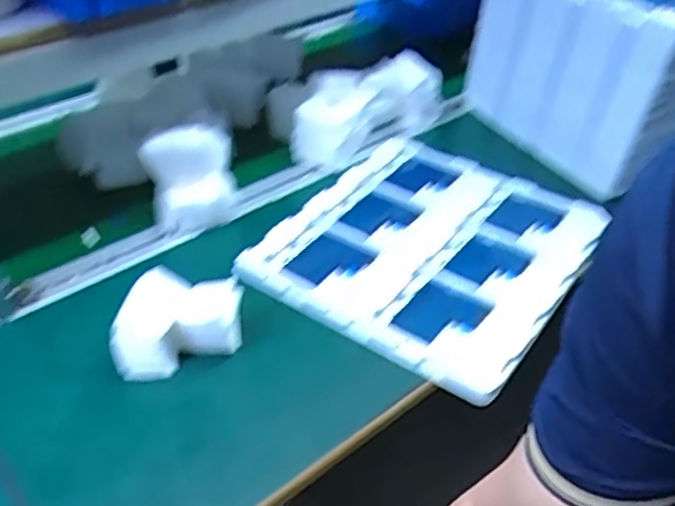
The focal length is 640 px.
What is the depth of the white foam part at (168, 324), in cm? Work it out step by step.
Opposite edges: (109, 333), (242, 333)
Real size ≈ 11.7 cm
Size in pixels = 242 − 109 = 133 px
Distance from the camera = focal length × real size ÷ size in pixels = 640 × 11.7 ÷ 133 = 56.3 cm
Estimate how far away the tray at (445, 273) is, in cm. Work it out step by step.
Opposite edges: (311, 197), (548, 322)
Real size ≈ 28.5 cm
Size in pixels = √((548 − 311)² + (322 − 197)²) = 268 px
Distance from the camera = focal length × real size ÷ size in pixels = 640 × 28.5 ÷ 268 = 68.1 cm
